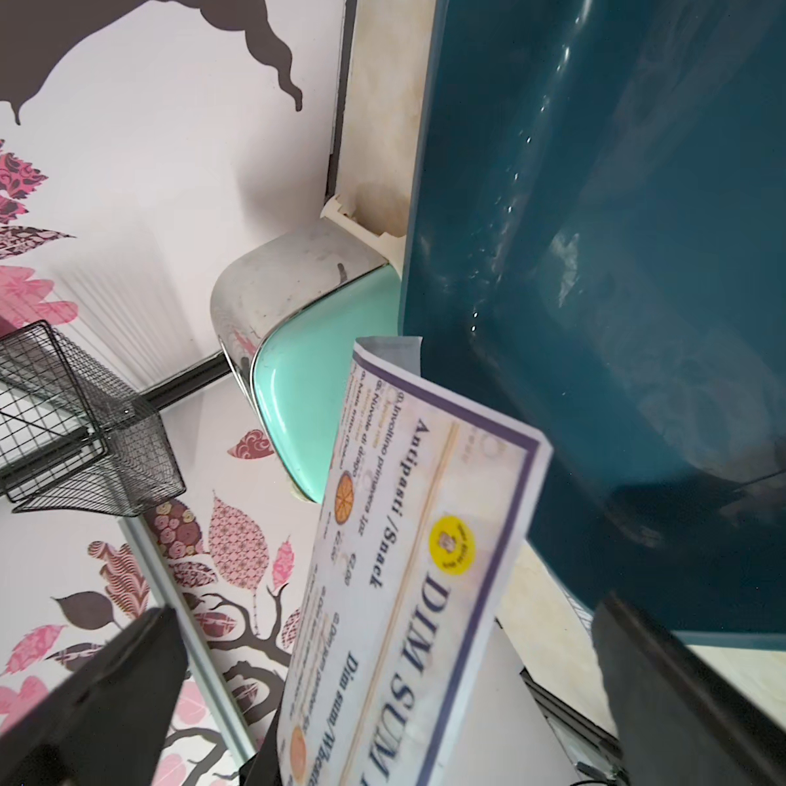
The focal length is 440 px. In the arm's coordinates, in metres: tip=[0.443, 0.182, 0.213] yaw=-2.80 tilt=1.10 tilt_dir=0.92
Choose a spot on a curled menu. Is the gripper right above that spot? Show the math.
Curled menu: at (437, 467)
Spot straight below the gripper: (483, 563)
Gap right in the picture ~ -0.023 m
Gap up in the picture ~ 0.002 m
Picture right, in the arm's axes = (cos(yaw), sin(yaw)) = (cos(-2.80), sin(-2.80)) = (-0.942, -0.335)
Picture up, in the arm's axes = (-sin(yaw), cos(yaw)) = (0.335, -0.942)
Move = gap right * picture right + gap up * picture up = -0.023 * (-0.942, -0.335) + 0.002 * (0.335, -0.942) = (0.022, 0.006) m
Target = tip + move = (0.443, 0.182) + (0.022, 0.006) = (0.465, 0.188) m
Distance to move = sqrt(0.022**2 + 0.006**2) = 0.023 m
Lined up (within 0.02 m)? 0.023 >= 0.02, so no
